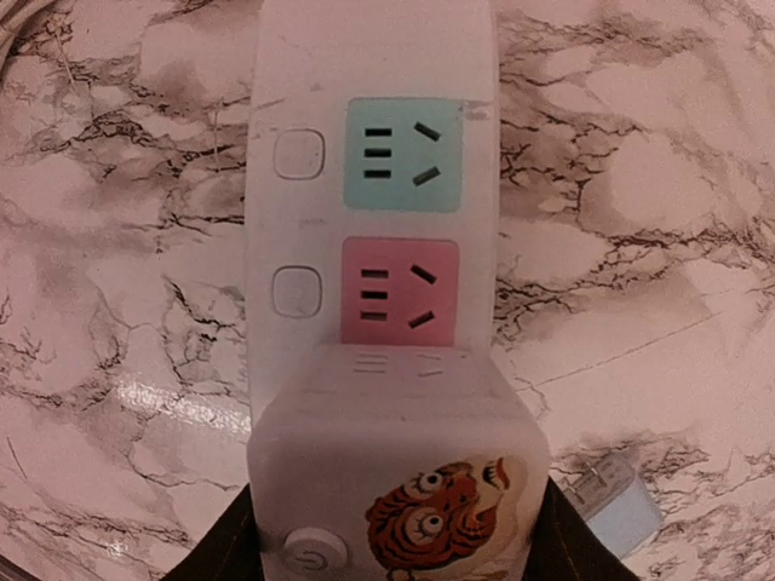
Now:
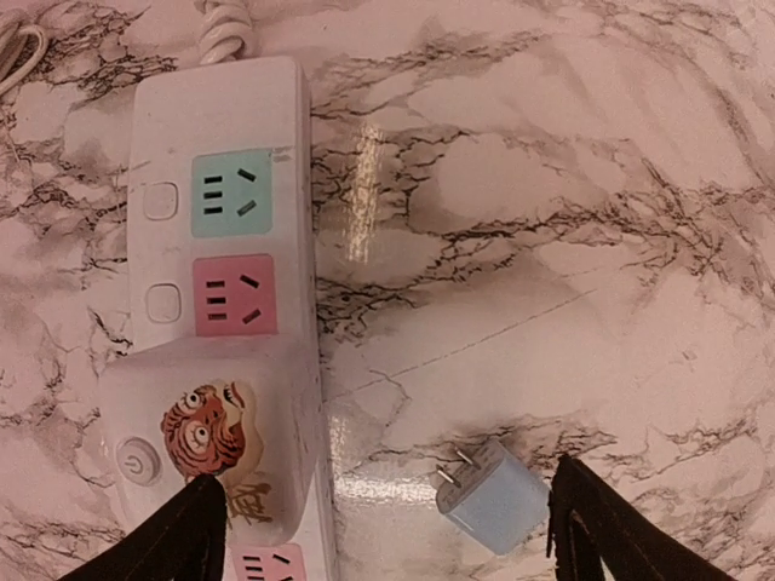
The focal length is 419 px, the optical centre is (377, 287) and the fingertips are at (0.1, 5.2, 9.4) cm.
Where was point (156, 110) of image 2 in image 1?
[293, 33]
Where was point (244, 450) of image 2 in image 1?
[489, 538]
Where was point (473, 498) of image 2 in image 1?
[601, 516]
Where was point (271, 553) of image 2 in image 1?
out of view
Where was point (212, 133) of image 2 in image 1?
[379, 71]
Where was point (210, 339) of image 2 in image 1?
[370, 352]
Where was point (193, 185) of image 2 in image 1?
[348, 137]
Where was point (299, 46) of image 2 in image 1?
out of view
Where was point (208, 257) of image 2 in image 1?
[367, 236]
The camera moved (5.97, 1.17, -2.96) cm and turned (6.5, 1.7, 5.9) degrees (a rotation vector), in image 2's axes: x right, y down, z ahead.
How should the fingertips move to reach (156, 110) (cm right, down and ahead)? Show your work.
Same point in image 1: (293, 33)
Lens distortion: too large to triangulate
Depth by eye ≈ 15.3 cm
Right of the camera ≈ -9.6 cm
Down from the camera ≈ -7.7 cm
From the fingertips = (right, down, depth) − fingertips = (-9.6, -7.7, 15.3) − (0.1, 5.2, 9.4) = (-9.7, -12.9, 5.9) cm
Between the fingers? no
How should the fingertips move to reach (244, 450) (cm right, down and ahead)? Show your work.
Same point in image 1: (489, 538)
Lens distortion: too large to triangulate
Depth by eye ≈ 9.8 cm
Right of the camera ≈ -3.4 cm
Down from the camera ≈ 4.2 cm
From the fingertips = (right, down, depth) − fingertips = (-3.4, 4.2, 9.8) − (0.1, 5.2, 9.4) = (-3.5, -1.0, 0.4) cm
Between the fingers? maybe
